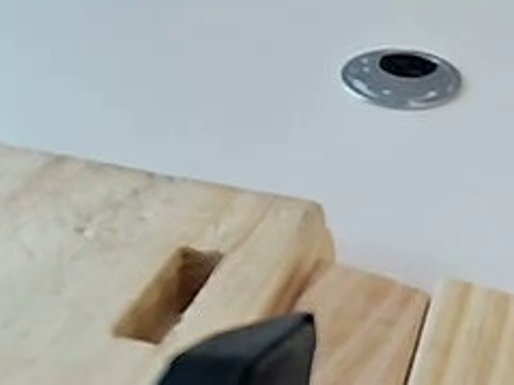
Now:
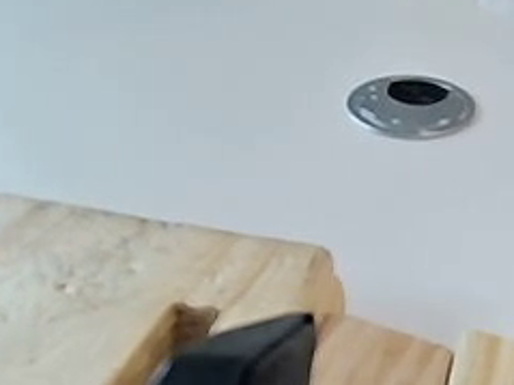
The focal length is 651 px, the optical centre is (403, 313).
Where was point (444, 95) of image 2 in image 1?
[432, 69]
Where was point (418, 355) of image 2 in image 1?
[398, 297]
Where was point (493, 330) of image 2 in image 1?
[467, 279]
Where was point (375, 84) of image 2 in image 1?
[367, 57]
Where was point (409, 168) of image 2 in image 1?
[398, 136]
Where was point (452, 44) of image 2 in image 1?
[443, 20]
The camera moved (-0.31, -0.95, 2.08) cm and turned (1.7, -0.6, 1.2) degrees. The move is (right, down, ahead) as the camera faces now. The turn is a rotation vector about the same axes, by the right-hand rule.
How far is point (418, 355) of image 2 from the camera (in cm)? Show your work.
In image 1: (398, 297)
Lens distortion: small
With the camera's turn undone = (398, 297) rotated by (-1.7, 0.6, -1.2) degrees = (405, 316)
Disparity in y = 316 - 355 = -39 px
Pixels from centre = 316 - 313 = 3 px
Depth = (focal length * move down - pixels from centre * move ahead) / disparity = (651 * (-0.95) - 3 * 2.08) / (-39) = (-618.45 - 6.24) / (-39) = -624.69 / (-39) = 16.0 cm
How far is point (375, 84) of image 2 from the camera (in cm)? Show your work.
In image 1: (367, 57)
Lens distortion: small
With the camera's turn undone = (367, 57) rotated by (-1.7, 0.6, -1.2) degrees = (369, 80)
Disparity in x = 369 - 375 = -6 px, too small to triangulate
Depth by eye: about 30.8 cm
